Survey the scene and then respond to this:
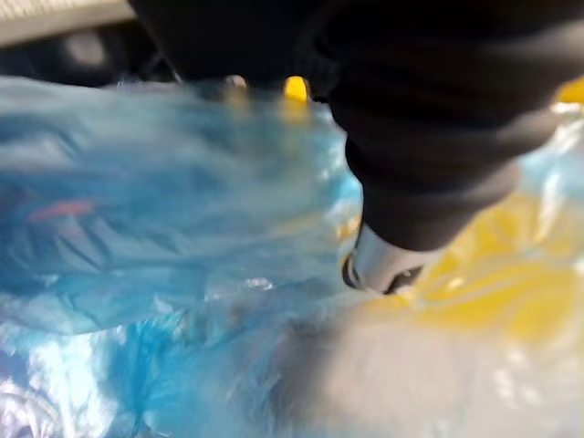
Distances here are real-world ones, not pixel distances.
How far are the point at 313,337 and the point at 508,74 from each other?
0.137m

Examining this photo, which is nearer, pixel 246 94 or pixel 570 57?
pixel 570 57

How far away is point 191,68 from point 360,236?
102 millimetres

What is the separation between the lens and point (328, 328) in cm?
14.9

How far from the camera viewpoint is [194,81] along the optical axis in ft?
0.401

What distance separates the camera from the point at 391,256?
8.0 centimetres

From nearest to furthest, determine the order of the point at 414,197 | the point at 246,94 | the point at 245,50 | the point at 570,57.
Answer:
the point at 570,57 → the point at 414,197 → the point at 245,50 → the point at 246,94

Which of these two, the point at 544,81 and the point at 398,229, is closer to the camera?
the point at 544,81

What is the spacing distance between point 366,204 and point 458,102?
3.3 centimetres

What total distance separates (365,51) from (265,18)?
0.188 ft

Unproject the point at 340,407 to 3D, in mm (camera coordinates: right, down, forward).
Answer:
(20, 89, 137)

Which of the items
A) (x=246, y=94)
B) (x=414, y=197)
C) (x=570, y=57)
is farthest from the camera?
(x=246, y=94)

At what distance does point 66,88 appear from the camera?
123mm

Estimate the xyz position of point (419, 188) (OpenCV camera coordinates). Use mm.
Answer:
(25, -8, 58)

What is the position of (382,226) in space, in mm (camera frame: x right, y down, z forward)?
(22, 0, 74)

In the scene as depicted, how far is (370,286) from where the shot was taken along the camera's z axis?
96 millimetres

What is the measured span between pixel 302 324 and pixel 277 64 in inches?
4.74

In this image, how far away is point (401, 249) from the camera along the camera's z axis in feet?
0.252

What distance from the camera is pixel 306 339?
147 mm

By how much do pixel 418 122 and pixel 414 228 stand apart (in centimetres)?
2.9

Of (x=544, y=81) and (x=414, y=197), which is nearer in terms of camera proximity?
(x=544, y=81)

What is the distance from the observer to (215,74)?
0.327 feet

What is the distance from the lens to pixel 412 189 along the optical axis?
59 mm
